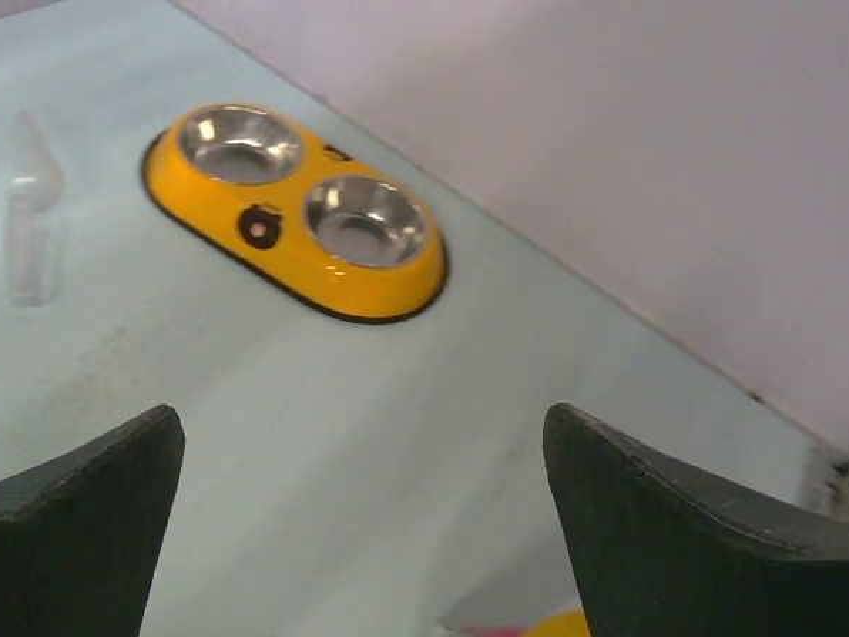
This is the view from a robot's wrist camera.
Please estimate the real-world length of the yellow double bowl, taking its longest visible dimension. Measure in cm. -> 34.8 centimetres
